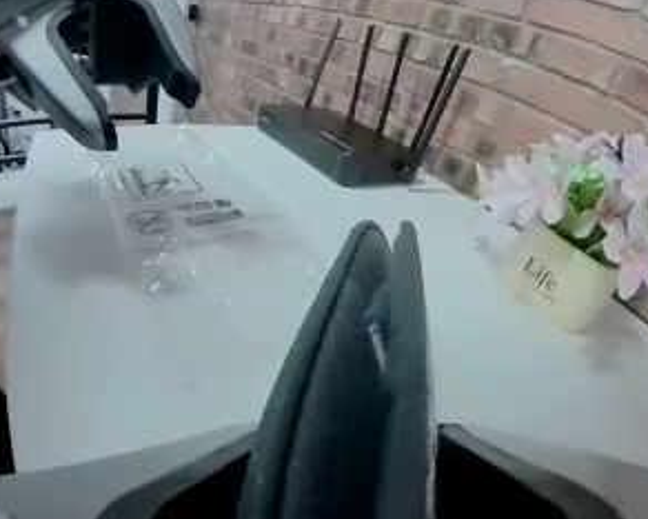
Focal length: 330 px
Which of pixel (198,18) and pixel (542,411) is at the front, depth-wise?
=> Pixel (542,411)
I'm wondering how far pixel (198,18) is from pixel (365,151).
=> 158.8cm
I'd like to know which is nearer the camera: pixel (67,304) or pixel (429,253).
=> Pixel (67,304)
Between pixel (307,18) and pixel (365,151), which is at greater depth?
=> Pixel (307,18)
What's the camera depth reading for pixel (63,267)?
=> 21.5cm
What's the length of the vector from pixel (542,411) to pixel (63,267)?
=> 36.4cm
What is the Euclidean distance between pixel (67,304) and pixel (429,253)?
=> 32.3cm
